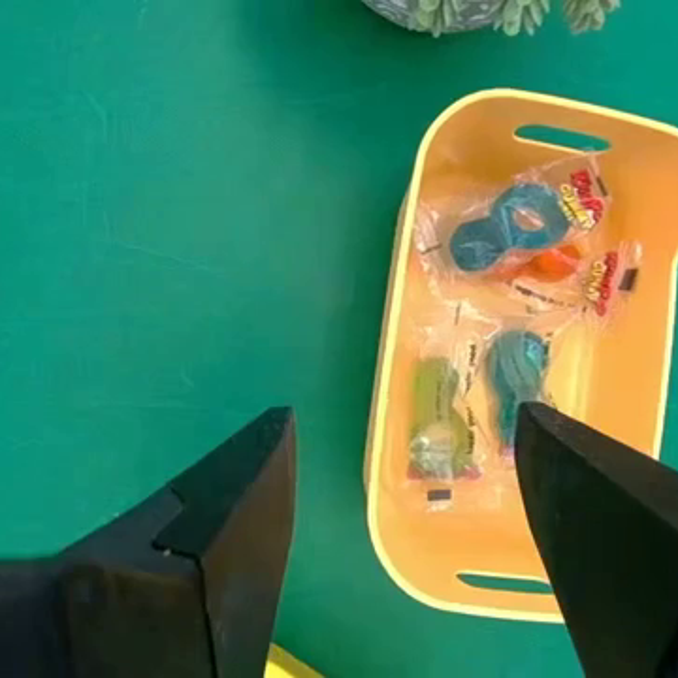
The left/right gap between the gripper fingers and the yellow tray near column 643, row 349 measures 10 cm right.
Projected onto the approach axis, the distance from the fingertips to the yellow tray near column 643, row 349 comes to 11 cm.
